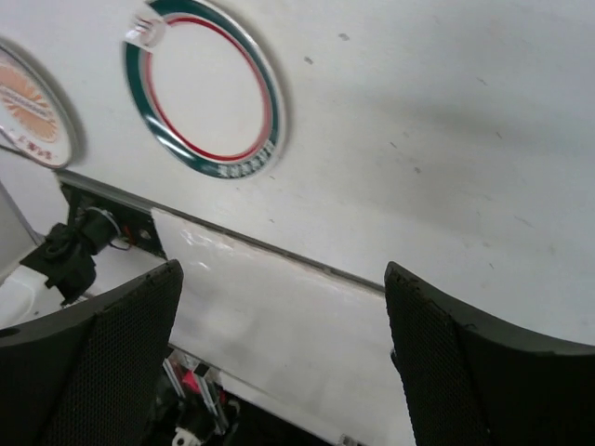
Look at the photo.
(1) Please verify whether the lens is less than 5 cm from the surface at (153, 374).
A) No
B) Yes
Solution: A)
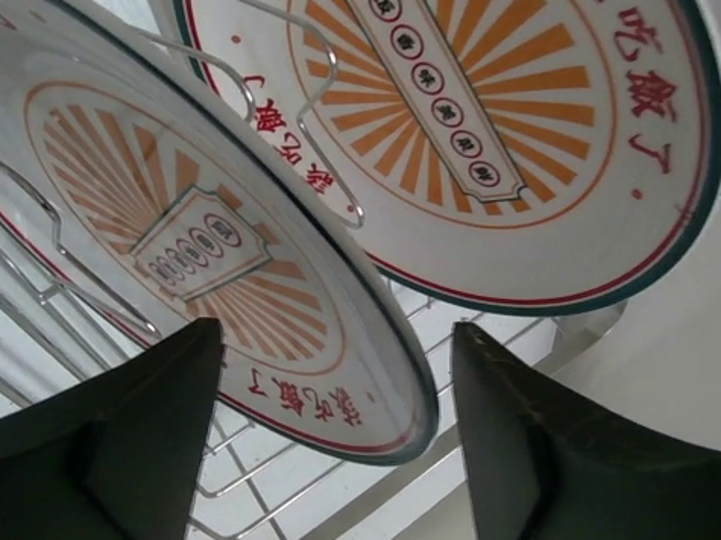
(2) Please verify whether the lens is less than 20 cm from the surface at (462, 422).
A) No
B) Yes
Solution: B)
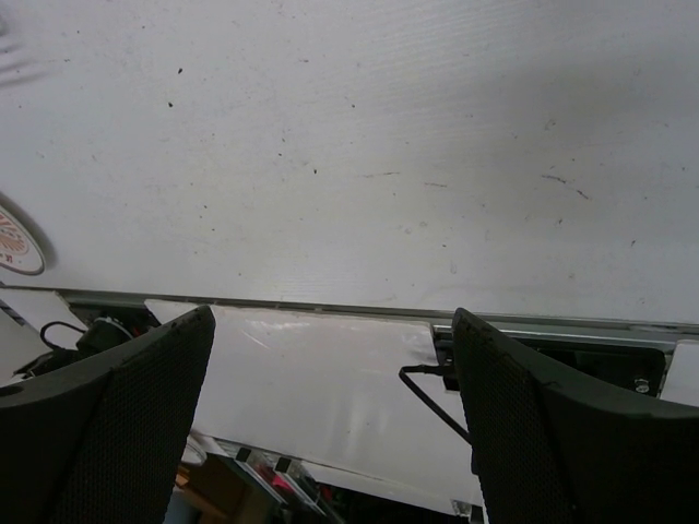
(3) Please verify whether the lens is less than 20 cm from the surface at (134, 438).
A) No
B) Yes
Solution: B)
